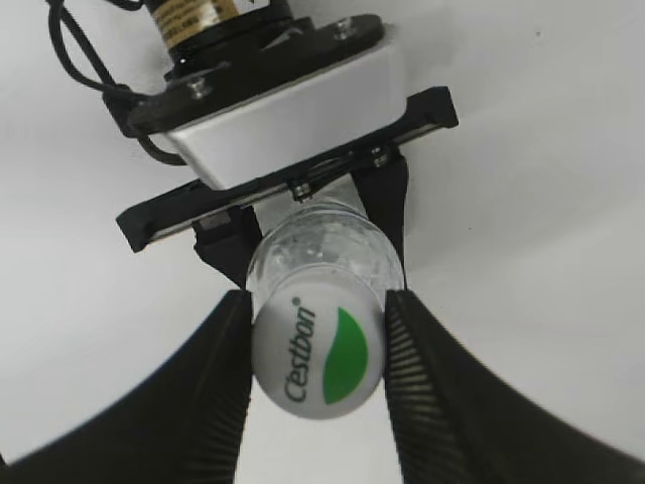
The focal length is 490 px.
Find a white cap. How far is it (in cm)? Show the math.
Position in the image: (318, 333)
Edges: (318, 267), (318, 418)
Size in the image = 418 - 267 = 151 px
Actual size ≈ 3.6 cm
Depth = focal length · actual size / size in the image = 490 · 3.6 / 151 = 11.7 cm
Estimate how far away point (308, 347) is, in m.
0.12
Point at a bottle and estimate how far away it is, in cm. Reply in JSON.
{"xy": [324, 271], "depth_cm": 12.3}
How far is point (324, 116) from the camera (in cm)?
15.4
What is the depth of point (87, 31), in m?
0.29
